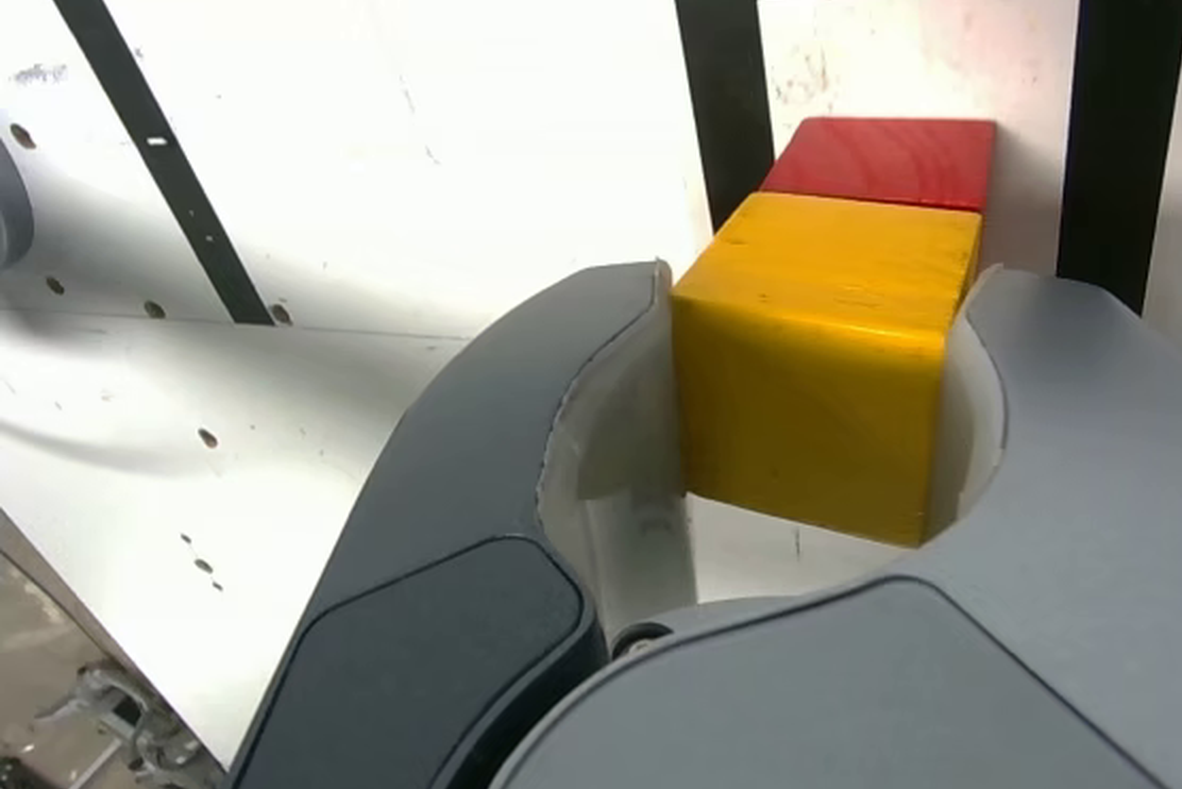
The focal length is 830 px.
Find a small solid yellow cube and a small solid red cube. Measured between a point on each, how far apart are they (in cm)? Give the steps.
Small solid yellow cube: pixel (819, 358), depth ~ 11.1 cm
Small solid red cube: pixel (891, 160), depth ~ 15.9 cm
Gap across the image ~ 4.3 cm
Depth gap = 15.9 - 11.1 = 4.8 cm
Straight-line distance = sqrt(gap across the image**2 + depth gap**2) = sqrt(4.3**2 + 4.8**2) = 6.4 cm
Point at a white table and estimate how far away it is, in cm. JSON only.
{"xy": [428, 73], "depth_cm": 20.9}
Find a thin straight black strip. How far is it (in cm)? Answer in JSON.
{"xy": [139, 115], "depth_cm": 25.4}
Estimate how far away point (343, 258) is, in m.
0.259
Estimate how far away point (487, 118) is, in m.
0.211
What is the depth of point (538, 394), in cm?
9.3
